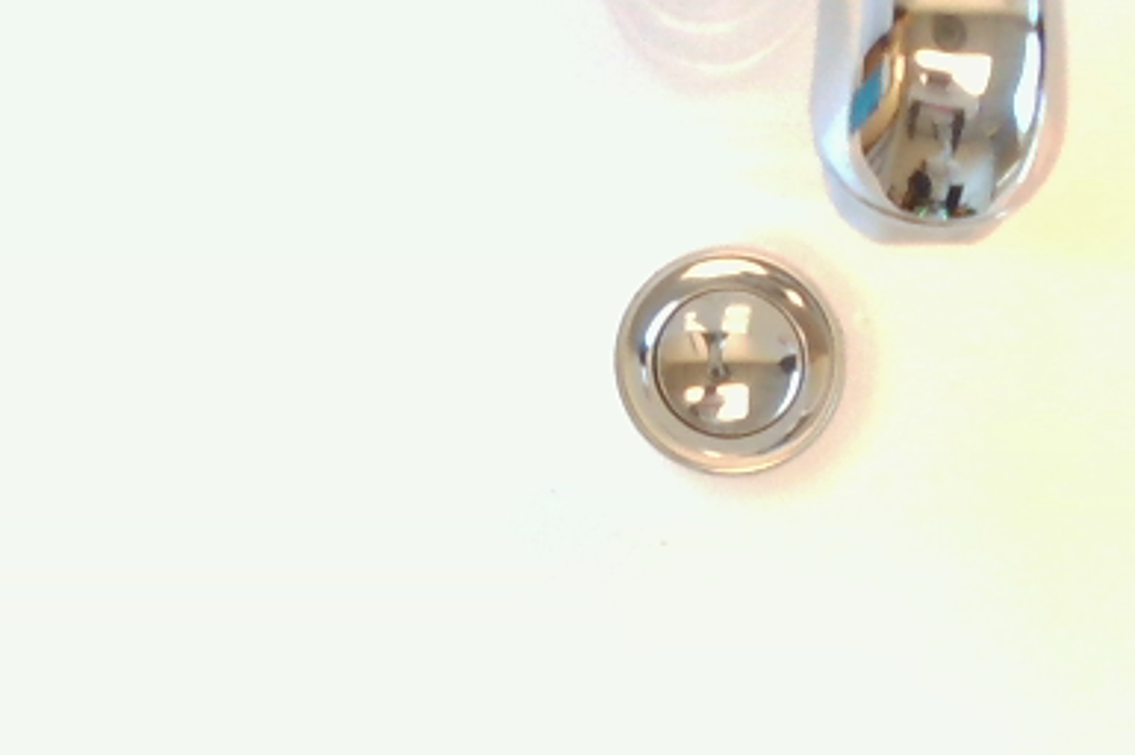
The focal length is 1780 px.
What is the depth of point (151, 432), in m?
0.369
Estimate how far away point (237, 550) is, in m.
0.366
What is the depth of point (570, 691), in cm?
36.0
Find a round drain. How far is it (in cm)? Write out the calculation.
Position in the image: (729, 361)
Opposite edges: (617, 362), (838, 362)
Size in pixels = 838 - 617 = 221 px
True size ≈ 4.4 cm
Distance from the camera = focal length · true size / size in pixels = 1780 · 4.4 / 221 = 35.4 cm
